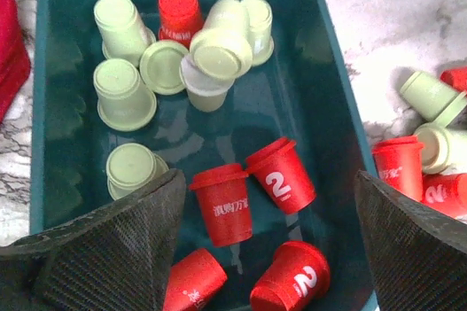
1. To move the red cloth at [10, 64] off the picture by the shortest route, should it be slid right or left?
left
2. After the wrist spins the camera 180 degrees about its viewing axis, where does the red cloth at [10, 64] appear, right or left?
right
